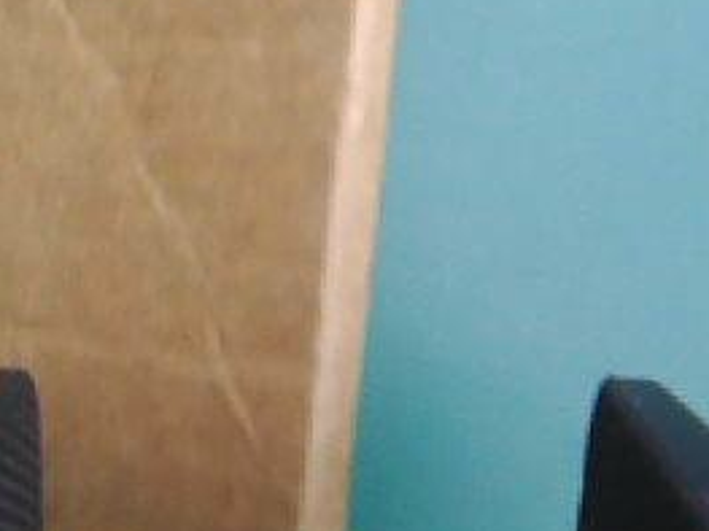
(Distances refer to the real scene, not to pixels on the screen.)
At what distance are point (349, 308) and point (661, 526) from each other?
29 mm

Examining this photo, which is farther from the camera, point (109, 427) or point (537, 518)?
point (537, 518)

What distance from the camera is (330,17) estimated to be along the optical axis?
11.2 cm

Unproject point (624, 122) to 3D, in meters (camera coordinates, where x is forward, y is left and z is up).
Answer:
(0.228, -0.046, 0.024)

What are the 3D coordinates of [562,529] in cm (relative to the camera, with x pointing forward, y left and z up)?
(22.3, -3.3, -4.2)

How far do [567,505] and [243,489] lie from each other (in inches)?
4.78

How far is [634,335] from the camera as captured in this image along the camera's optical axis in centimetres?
22.6

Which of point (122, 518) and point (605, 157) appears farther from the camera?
point (605, 157)

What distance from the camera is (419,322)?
0.224 meters

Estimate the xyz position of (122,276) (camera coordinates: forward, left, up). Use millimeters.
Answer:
(122, 21, -1)

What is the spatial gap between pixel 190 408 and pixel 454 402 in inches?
4.42

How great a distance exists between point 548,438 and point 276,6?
0.125 m

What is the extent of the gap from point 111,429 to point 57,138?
0.097 feet

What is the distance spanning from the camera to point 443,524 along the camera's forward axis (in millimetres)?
222

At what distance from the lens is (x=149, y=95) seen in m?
0.123

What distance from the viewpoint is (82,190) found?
0.127m

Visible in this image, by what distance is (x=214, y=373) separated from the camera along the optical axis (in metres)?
0.115

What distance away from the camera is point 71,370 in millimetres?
124

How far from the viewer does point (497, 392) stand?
0.734ft

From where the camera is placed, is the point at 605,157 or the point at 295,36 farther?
the point at 605,157
